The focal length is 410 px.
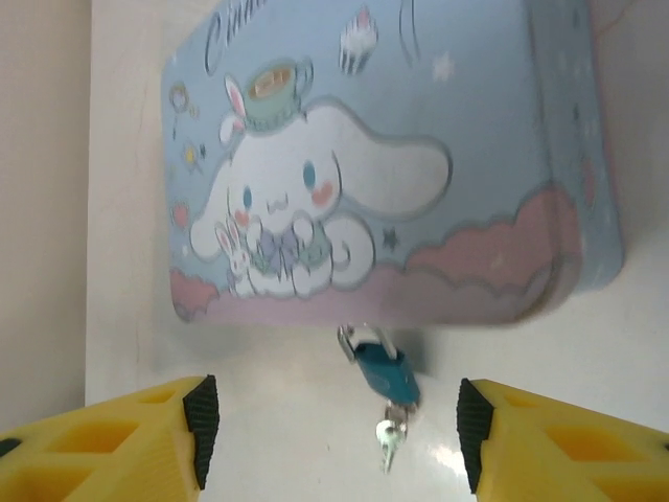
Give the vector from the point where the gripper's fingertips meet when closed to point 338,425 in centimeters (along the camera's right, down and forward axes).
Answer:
(0.2, 6.1, 12.9)

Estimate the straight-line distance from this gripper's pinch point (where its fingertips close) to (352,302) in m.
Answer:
0.028

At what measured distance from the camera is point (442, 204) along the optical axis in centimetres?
9.4

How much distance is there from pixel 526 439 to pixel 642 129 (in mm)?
113

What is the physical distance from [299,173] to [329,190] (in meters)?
0.015

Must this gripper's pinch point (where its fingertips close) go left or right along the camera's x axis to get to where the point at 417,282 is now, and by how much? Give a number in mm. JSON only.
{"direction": "right", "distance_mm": 19}

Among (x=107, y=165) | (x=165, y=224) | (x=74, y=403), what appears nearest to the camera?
(x=165, y=224)

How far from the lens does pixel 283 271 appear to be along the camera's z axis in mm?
136

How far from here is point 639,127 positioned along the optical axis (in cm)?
12.7

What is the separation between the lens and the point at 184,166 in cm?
18.6

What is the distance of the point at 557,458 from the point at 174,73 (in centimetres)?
20.3

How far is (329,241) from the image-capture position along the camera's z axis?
0.394 ft

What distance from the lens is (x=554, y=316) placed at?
5.72 inches

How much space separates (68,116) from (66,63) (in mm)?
78

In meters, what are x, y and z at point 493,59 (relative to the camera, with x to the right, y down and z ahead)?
(0.033, -0.040, 0.085)

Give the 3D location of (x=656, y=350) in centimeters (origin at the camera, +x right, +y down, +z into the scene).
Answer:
(10.0, 3.1, 12.5)

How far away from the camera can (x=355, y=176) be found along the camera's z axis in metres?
0.112

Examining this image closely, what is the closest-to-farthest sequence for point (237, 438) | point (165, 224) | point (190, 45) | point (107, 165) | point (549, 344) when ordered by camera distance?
point (549, 344)
point (190, 45)
point (237, 438)
point (165, 224)
point (107, 165)

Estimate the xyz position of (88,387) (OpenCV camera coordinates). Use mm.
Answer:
(-350, 195, 583)

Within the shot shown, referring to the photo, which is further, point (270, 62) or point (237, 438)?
point (237, 438)

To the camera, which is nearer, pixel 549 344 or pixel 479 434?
pixel 479 434

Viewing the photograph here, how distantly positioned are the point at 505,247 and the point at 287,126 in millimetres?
80

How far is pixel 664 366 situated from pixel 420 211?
0.095 meters

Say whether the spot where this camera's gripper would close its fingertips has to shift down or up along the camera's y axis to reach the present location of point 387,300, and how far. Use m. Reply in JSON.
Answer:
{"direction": "up", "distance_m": 0.021}

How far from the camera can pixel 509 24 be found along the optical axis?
82 mm

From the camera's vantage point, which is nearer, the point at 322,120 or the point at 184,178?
the point at 322,120

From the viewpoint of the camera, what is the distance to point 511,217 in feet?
0.272
